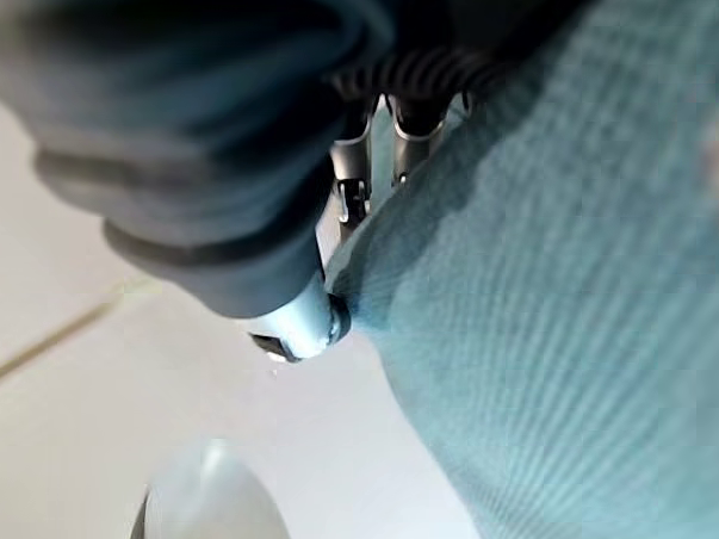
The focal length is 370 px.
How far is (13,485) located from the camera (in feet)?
1.81

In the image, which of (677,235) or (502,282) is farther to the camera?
(502,282)

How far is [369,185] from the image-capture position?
145mm

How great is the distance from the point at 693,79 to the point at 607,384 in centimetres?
4.5

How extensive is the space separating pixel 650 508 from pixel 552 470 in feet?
0.06

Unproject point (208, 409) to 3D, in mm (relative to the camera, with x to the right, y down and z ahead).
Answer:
(-285, 264, 678)

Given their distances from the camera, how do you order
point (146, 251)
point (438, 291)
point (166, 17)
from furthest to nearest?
1. point (438, 291)
2. point (146, 251)
3. point (166, 17)

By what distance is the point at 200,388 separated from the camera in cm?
67.8

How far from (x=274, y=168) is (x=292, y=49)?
0.01 m

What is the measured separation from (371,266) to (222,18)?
0.244 feet

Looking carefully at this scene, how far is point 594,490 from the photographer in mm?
73

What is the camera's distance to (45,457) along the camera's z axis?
0.57 metres

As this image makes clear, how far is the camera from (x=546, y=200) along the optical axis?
0.213 feet

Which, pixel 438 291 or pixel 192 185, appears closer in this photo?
pixel 192 185

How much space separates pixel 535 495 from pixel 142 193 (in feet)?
0.34

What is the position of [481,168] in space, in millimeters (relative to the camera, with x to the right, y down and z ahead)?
(23, -19, 74)

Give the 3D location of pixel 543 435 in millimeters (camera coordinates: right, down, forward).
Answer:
(39, 35, 80)

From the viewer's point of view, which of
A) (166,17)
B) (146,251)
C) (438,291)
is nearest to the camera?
(166,17)

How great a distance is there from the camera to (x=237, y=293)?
70 mm

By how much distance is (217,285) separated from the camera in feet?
0.22

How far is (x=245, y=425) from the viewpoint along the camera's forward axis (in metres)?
0.70

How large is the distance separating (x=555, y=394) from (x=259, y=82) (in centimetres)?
7.3

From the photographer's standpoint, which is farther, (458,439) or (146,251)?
(458,439)
